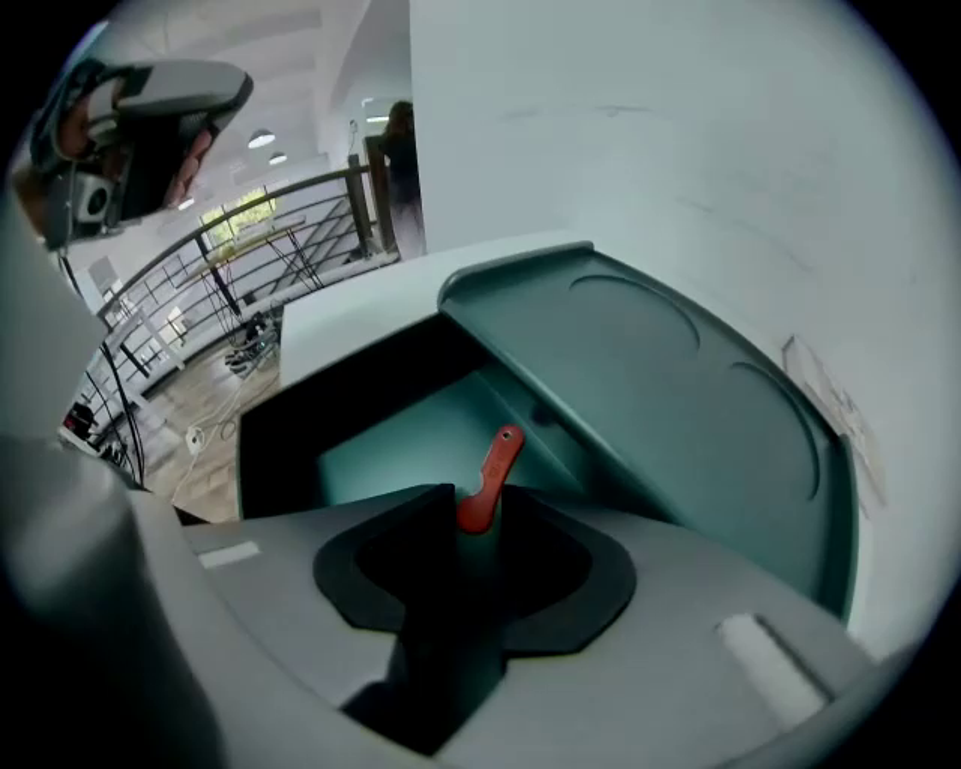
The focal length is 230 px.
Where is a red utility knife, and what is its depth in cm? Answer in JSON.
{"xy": [478, 518], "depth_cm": 10.0}
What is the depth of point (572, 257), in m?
0.148
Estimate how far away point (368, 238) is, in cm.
188.4
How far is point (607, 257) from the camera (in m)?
0.151
